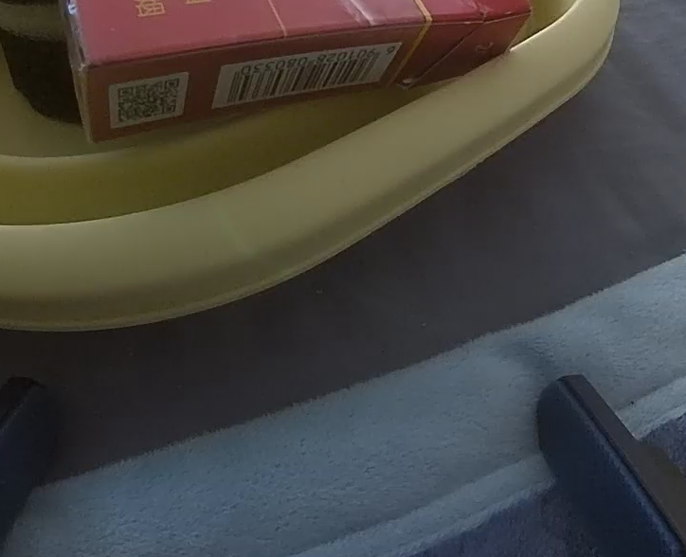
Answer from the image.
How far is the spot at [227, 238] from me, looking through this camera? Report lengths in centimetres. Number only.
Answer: 11.6
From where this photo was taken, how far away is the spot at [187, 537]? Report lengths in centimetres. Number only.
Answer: 13.3
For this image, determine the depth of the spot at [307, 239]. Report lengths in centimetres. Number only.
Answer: 12.3
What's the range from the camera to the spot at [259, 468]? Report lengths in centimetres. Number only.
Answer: 14.6
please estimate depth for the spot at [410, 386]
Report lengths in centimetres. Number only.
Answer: 16.4
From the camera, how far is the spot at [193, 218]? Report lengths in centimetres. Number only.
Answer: 11.6
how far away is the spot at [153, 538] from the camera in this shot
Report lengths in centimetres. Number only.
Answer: 13.1
